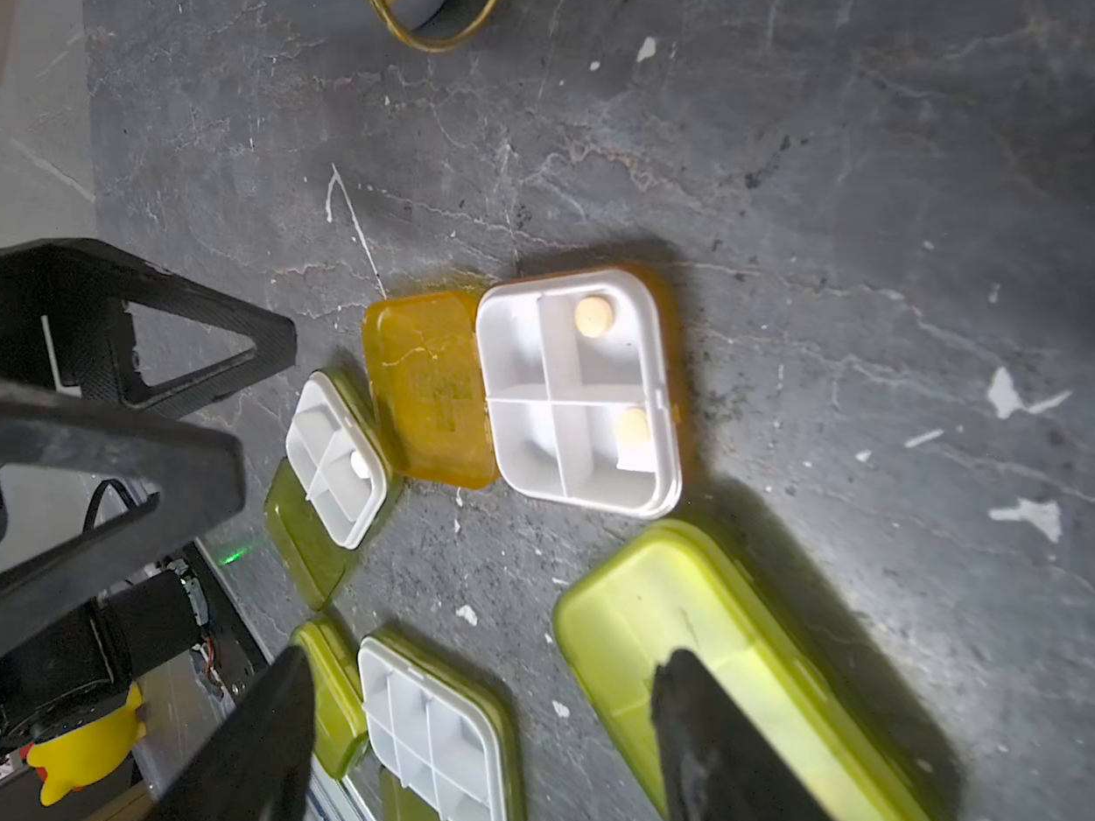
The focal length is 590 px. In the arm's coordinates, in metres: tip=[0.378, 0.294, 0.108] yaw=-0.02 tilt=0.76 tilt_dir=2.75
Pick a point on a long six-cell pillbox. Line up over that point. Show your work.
Long six-cell pillbox: pixel (649, 610)
Where the gripper would land: (734, 469)
Gap right in the picture ~ -0.013 m
Gap up in the picture ~ -0.039 m
Picture right, in the arm's axes = (cos(yaw), sin(yaw)) = (cos(-0.02), sin(-0.02)) = (1.000, -0.020)
Picture up, in the arm's axes = (-sin(yaw), cos(yaw)) = (0.020, 1.000)
Move = gap right * picture right + gap up * picture up = -0.013 * (1.000, -0.020) + (-0.039) * (0.020, 1.000) = (-0.014, -0.039) m
Goal = tip + move = (0.378, 0.294) + (-0.014, -0.039) = (0.364, 0.255) m
Length of the move = sqrt((-0.014)**2 + (-0.039)**2) = 0.041 m
Lined up already (within 0.02 m)? 0.041 >= 0.02, so no
